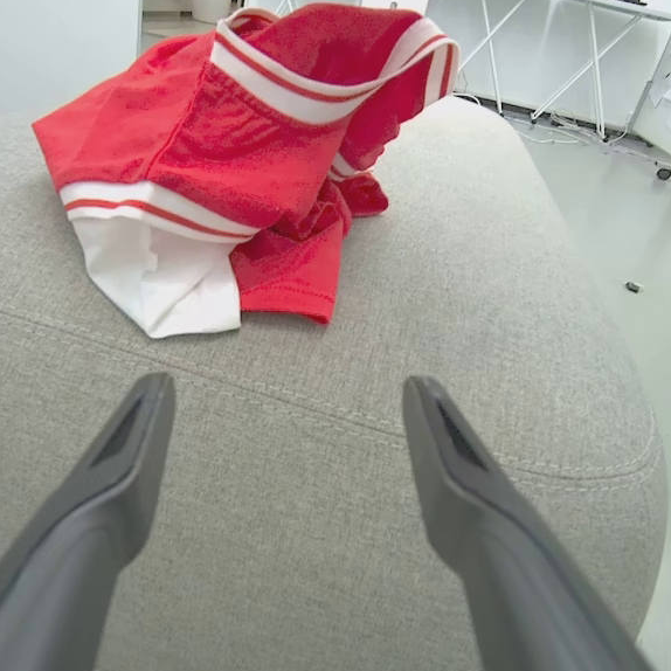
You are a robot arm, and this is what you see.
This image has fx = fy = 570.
Q1. Turned upside down by a half turn, would the image show the clothing in its right half?
A1. yes

Q2. Looking at this photo directly, which side of the picture is the clothing on, left or right?
A2. left

